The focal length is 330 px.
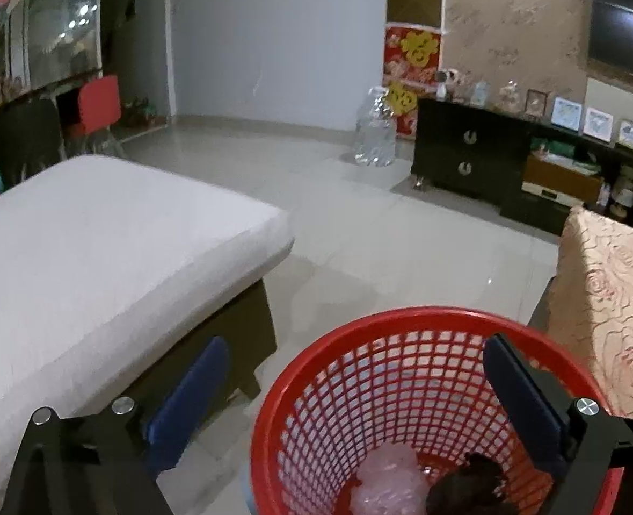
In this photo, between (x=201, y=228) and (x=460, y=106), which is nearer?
(x=201, y=228)

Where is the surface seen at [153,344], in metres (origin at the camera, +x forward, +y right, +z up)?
(0.312, -0.173, -0.091)

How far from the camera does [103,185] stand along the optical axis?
1.742ft

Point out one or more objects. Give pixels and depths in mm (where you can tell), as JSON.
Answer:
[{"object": "big clear water bottle", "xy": [377, 131]}, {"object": "dark brown wad", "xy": [471, 495], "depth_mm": 180}, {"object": "red mesh basket", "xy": [423, 336]}, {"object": "crumpled pale pink plastic bag", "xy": [388, 496]}, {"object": "white cushioned bench", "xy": [58, 266]}, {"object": "black TV cabinet", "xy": [514, 158], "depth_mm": 1141}]

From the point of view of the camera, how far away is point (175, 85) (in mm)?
2929

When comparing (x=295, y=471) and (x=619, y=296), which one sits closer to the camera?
(x=295, y=471)

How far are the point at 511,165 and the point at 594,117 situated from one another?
437mm

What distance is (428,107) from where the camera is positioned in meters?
1.244

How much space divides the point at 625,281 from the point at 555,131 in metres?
0.980

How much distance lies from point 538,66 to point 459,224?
38.03 inches

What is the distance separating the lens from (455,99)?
123.6cm

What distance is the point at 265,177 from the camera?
1684mm

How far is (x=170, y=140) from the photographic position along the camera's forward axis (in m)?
2.520

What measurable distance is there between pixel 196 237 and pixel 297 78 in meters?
2.094

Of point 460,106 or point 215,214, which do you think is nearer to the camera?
point 215,214

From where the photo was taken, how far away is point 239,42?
220.4 cm

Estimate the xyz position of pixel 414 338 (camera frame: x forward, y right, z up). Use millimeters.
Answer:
(239, 73, -62)

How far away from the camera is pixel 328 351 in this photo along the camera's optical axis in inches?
8.28
